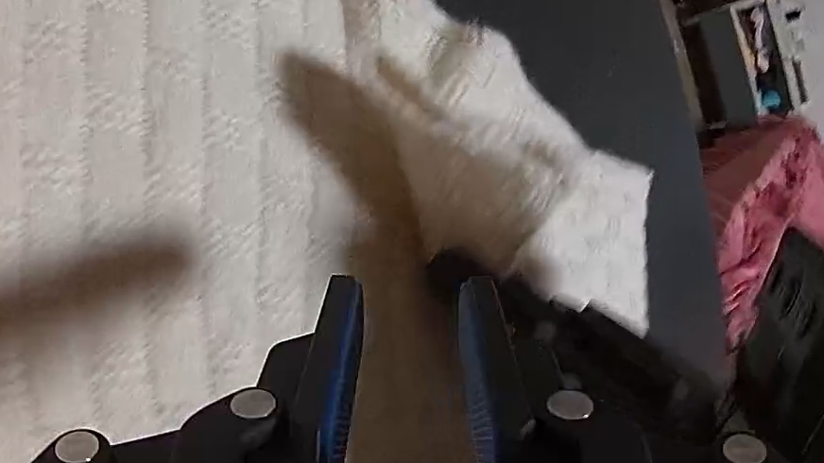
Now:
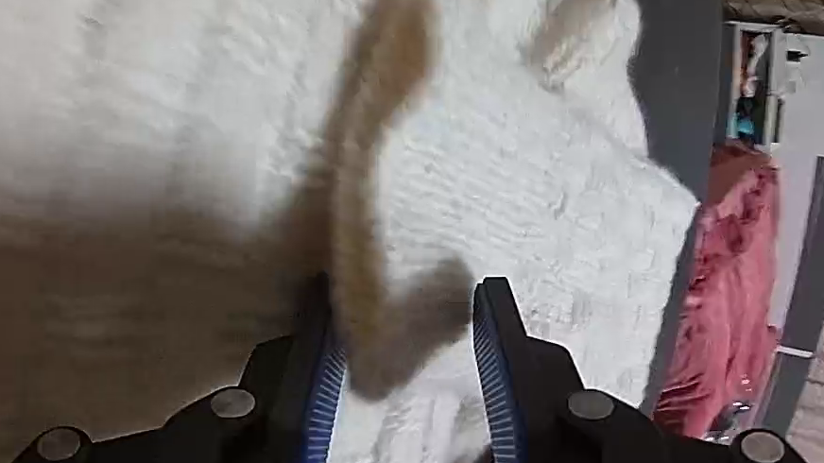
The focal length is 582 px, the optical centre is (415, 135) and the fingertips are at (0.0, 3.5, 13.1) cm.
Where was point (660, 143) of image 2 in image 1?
[589, 132]
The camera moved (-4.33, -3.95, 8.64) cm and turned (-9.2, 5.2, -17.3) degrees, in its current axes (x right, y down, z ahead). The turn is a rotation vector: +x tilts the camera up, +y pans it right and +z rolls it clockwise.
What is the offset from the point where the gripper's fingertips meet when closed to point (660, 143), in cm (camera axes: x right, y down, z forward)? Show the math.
Match in image 1: (589, 132)
Lens distortion: too large to triangulate
Estimated depth ≈ 32.0 cm
Right of the camera ≈ 14.4 cm
Down from the camera ≈ 0.5 cm
Offset = (right, down, depth) − fingertips = (14.4, 0.5, 32.0) − (0.0, 3.5, 13.1) = (14.4, -3.0, 18.9) cm
Between the fingers? no
